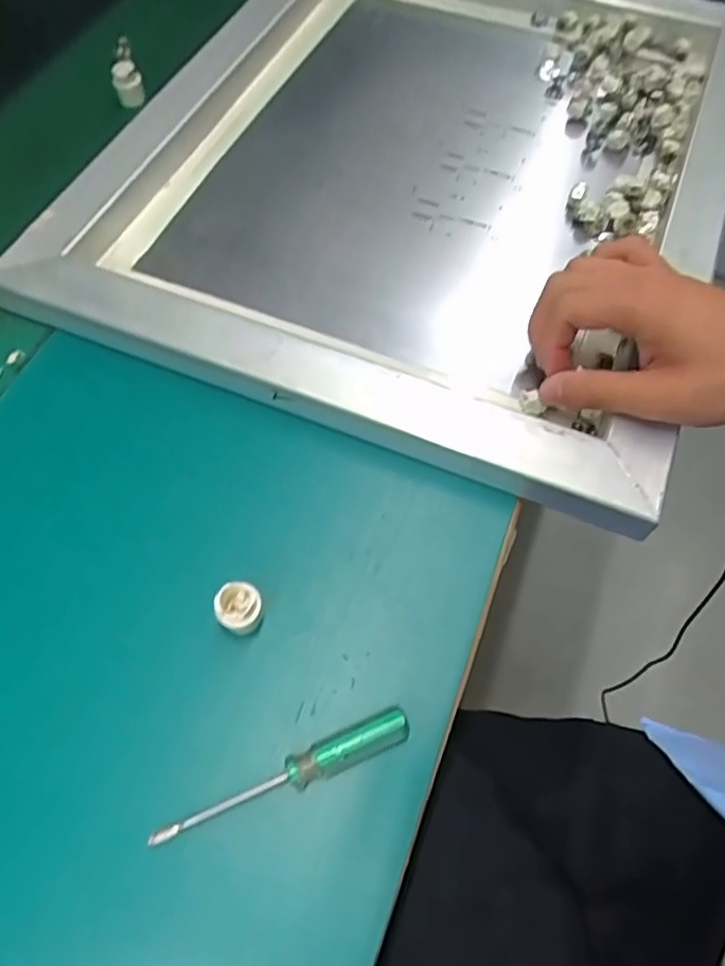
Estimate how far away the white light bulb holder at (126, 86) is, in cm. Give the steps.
Endpoints: (121, 60), (136, 108)
True size ≈ 4.1 cm
Size in the image = √((136 - 121)² + (108 - 60)²) = 50 px
Focal length ≈ 640 px
Distance = focal length × true size / size in the image = 640 × 4.1 / 50 = 52.5 cm
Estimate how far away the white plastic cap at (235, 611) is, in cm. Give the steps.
Endpoints: (237, 580), (237, 634)
True size ≈ 2.6 cm
Size in the image = 634 - 580 = 54 px
Distance = focal length × true size / size in the image = 640 × 2.6 / 54 = 30.8 cm
